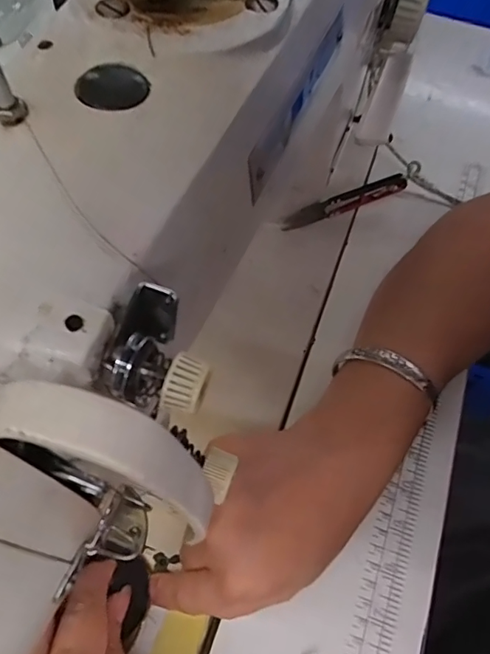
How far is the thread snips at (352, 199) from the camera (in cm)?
41.4
